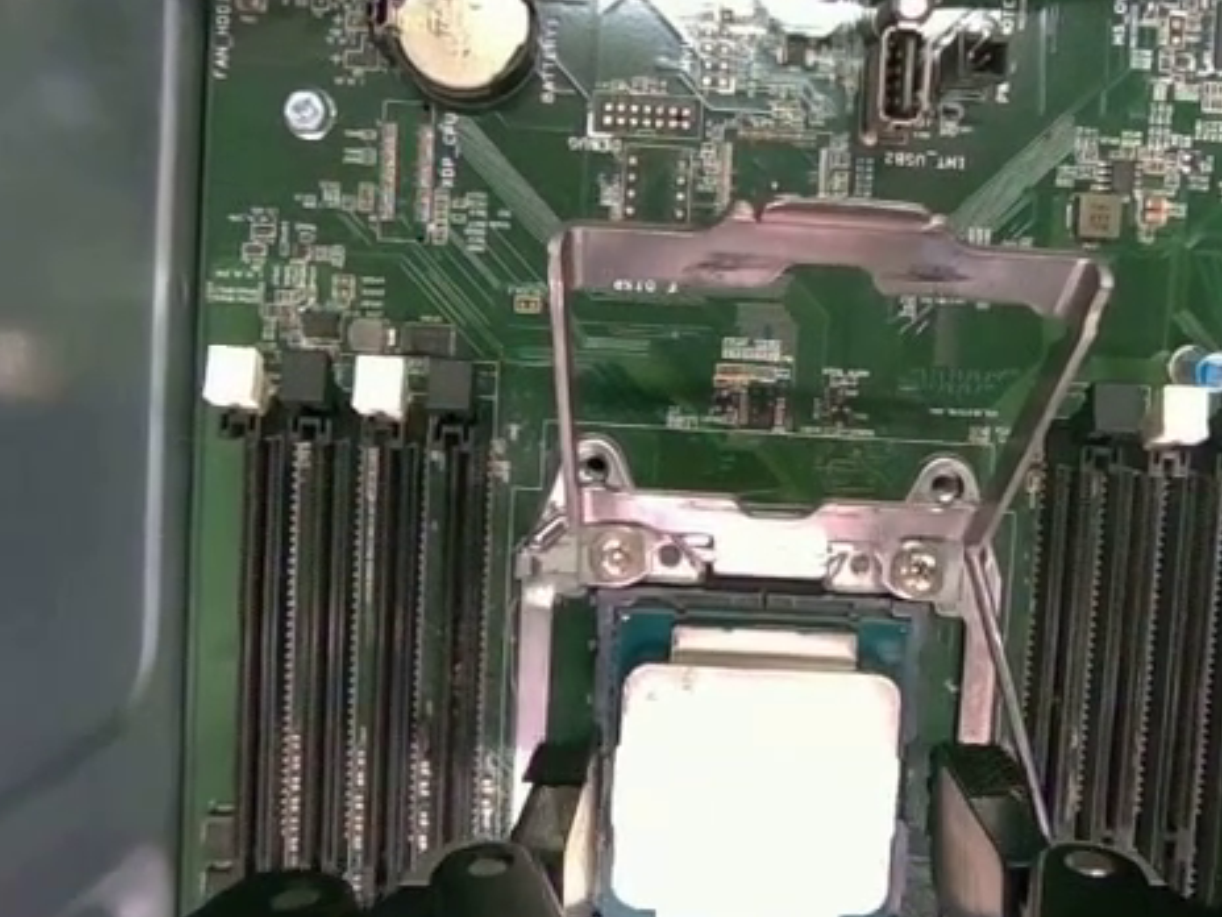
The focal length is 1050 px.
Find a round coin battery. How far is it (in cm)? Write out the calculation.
Position in the image: (464, 22)
Endpoints: (384, 51), (539, 9)
Span in the image = √((539 - 384)² + (51 - 9)²) = 161 px
True span ≈ 2.4 cm
Distance = focal length × true span / span in the image = 1050 × 2.4 / 161 = 15.7 cm
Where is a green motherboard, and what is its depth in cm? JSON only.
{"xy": [712, 1], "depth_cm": 16.2}
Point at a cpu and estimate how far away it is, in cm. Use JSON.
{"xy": [759, 776], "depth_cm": 16.1}
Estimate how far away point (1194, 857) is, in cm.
16.9
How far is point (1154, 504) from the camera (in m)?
0.164
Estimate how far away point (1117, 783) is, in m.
0.168
